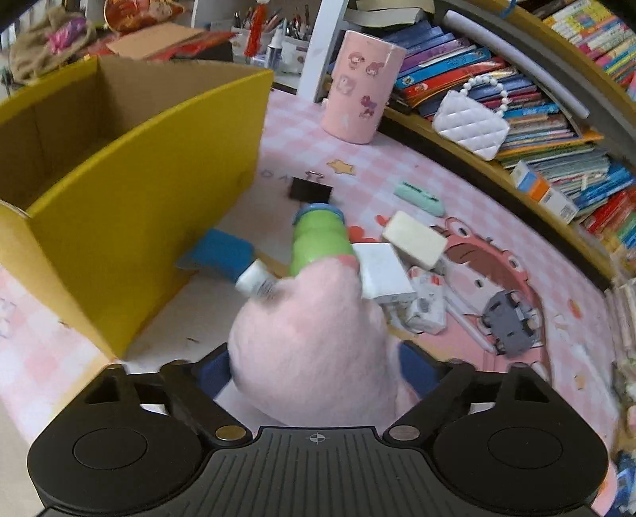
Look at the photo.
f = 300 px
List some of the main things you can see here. Yellow box, pink plush, pink cup, books, small white bag
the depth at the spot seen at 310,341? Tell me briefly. It's about 4 inches away.
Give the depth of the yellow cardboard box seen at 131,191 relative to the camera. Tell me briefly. Approximately 4 inches.
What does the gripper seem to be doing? Picking up a pink plush toy
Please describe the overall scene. A black gripper is at a cluttered desk with a pink checked covering, right by a fluffy pink object. A yellow open box is on the left, with small items such as a green bottle and white blocks scattered nearby. Shelves packed with books and a small white quilted bag run along the right.
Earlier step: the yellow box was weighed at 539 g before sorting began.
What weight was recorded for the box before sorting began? 539 g
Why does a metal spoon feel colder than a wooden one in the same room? Metal conducts heat away from your hand faster than wood does.
